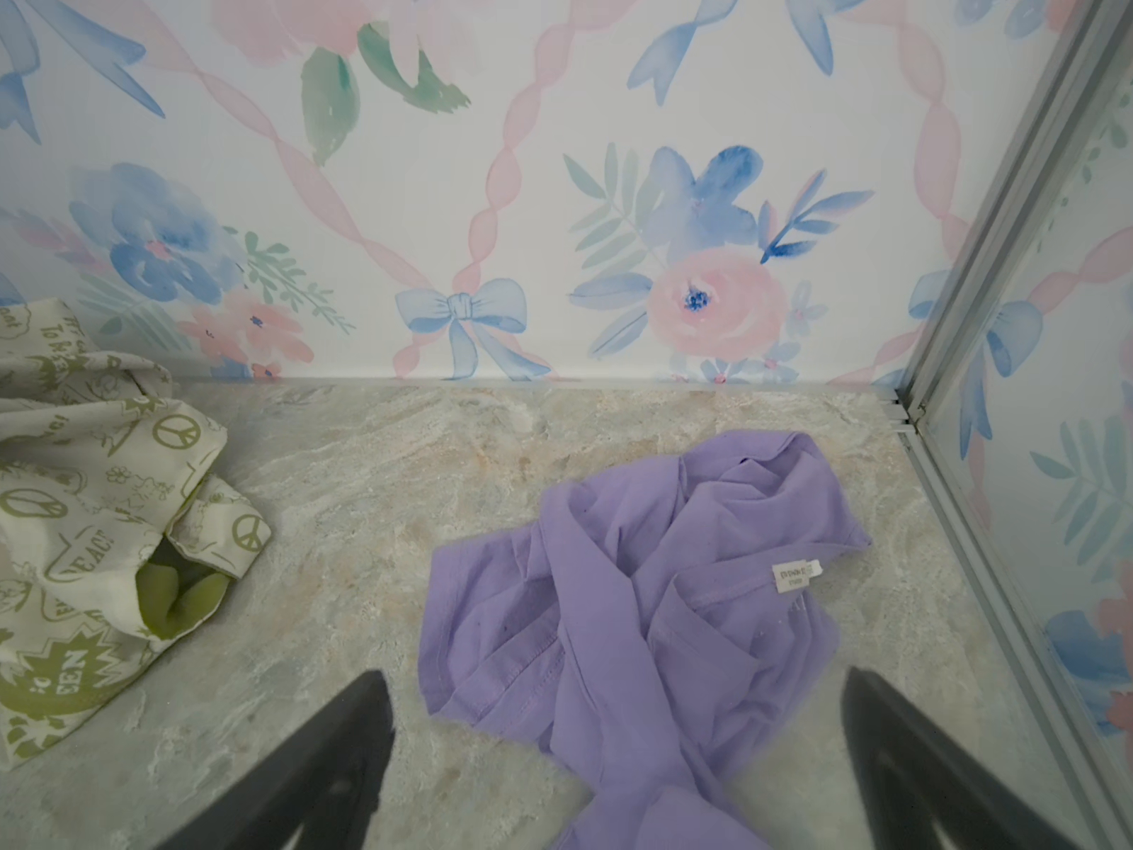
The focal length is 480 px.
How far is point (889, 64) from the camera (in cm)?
35.9
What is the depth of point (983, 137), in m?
0.39
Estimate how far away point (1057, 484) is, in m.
0.37
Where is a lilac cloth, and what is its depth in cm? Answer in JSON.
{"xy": [619, 644], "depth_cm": 28.1}
